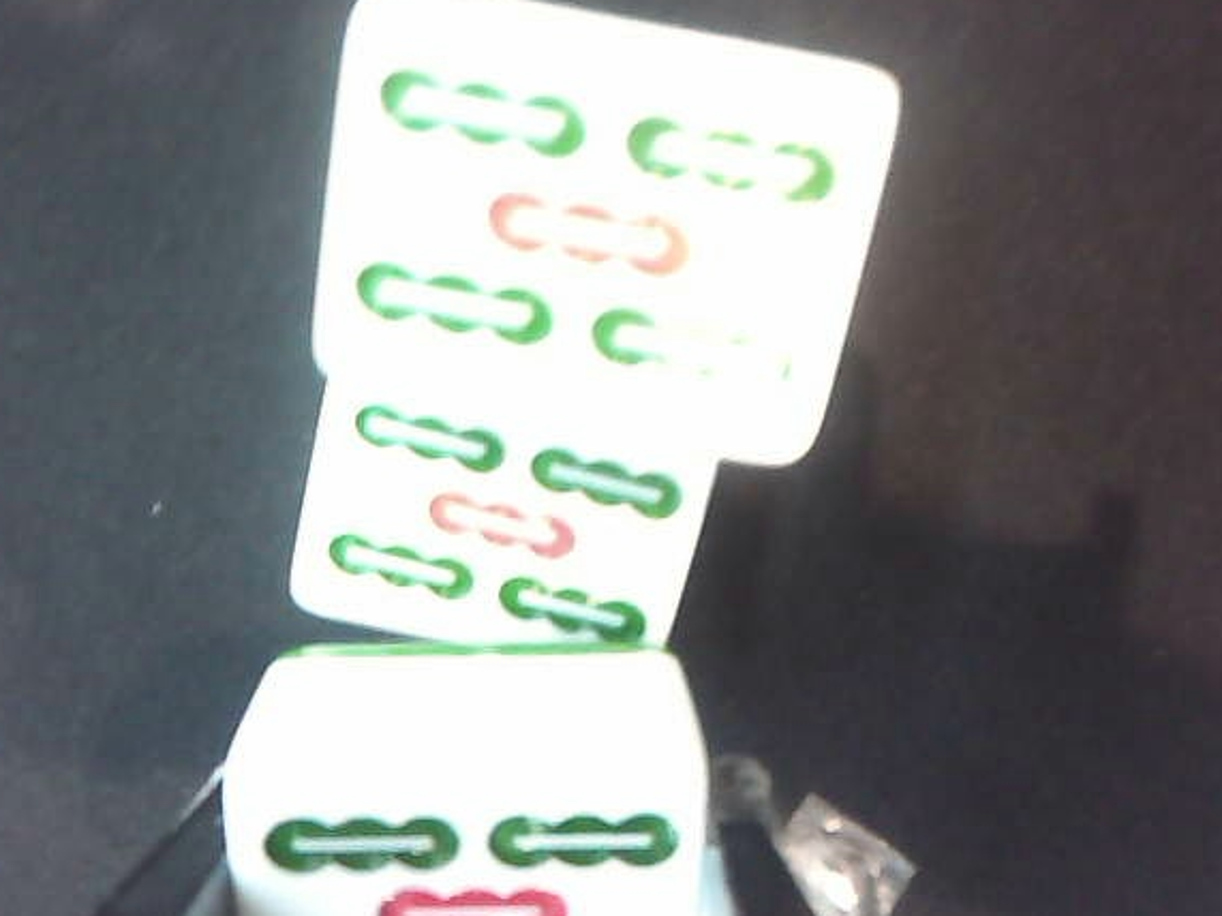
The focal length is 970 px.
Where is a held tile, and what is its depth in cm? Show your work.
Position in the image: (463, 758)
Endpoints: (223, 787), (707, 787)
Apparent size = 707 - 223 = 484 px
Physical size ~ 4.5 cm
Depth = focal length * physical size / apparent size = 970 * 4.5 / 484 = 9.0 cm
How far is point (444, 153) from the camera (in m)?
0.082
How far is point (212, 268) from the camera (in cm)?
12.5
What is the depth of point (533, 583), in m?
0.111
